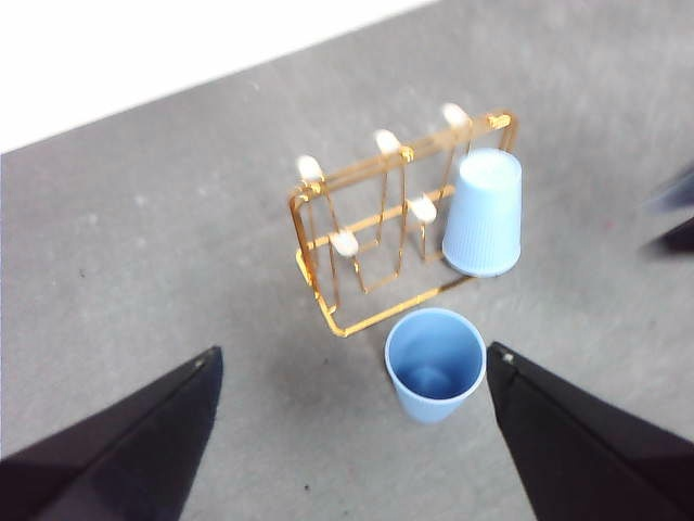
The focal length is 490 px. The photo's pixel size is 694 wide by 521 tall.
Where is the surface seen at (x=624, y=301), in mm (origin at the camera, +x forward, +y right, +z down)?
(549, 298, 45)

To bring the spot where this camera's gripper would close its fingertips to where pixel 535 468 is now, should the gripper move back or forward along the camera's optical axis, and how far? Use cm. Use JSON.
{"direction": "back", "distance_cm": 2.7}

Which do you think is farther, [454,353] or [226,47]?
[226,47]

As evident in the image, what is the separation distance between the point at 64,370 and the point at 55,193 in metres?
0.28

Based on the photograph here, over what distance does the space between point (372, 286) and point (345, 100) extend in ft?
1.10

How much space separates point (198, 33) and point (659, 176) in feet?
2.19

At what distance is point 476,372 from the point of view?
414 millimetres

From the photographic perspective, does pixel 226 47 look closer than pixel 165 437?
No

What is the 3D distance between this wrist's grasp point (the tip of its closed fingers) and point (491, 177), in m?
0.37

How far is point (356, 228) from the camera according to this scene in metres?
0.62

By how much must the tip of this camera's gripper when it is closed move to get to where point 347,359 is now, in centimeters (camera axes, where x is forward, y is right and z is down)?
(39.5, -0.8, 7.9)

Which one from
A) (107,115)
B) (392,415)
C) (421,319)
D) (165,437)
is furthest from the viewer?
(107,115)

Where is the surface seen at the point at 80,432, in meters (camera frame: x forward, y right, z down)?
(0.086, -0.048, 0.030)

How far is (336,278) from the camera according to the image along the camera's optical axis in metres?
0.59

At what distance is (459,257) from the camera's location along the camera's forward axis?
52.7cm

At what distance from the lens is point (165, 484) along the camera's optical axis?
0.10 m

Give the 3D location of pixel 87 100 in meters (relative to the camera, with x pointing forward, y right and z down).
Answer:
(0.716, -0.387, -0.232)

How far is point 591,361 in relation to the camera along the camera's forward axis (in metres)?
0.51

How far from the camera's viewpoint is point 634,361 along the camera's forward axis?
1.674ft

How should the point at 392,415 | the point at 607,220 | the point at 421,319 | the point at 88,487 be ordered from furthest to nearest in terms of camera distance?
the point at 607,220 → the point at 392,415 → the point at 421,319 → the point at 88,487

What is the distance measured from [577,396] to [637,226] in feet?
1.94

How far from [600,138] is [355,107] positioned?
0.35 meters

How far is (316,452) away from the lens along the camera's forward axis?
0.48 m

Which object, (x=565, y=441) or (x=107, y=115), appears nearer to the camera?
(x=565, y=441)

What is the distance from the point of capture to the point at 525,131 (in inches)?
27.68

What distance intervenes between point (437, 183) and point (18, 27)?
0.56 meters

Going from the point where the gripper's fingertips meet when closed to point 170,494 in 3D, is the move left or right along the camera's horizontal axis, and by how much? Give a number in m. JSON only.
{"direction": "left", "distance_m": 0.038}
